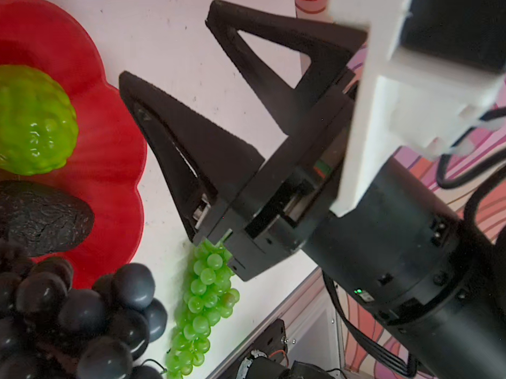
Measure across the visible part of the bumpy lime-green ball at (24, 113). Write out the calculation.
Physical size ≈ 6.9 cm
Opposite edges: (2, 168), (41, 71)
Size in pixels = √((41 − 2)² + (168 − 71)²) = 105 px
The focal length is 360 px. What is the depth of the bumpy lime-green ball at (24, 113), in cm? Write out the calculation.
Distance from the camera = focal length × physical size ÷ size in pixels = 360 × 6.9 ÷ 105 = 23.7 cm
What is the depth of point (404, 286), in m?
0.143
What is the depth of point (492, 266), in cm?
12.8
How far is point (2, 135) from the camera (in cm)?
23.6
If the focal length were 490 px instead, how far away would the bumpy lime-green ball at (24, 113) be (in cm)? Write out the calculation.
Distance from the camera = focal length × physical size ÷ size in pixels = 490 × 6.9 ÷ 105 = 32.2 cm
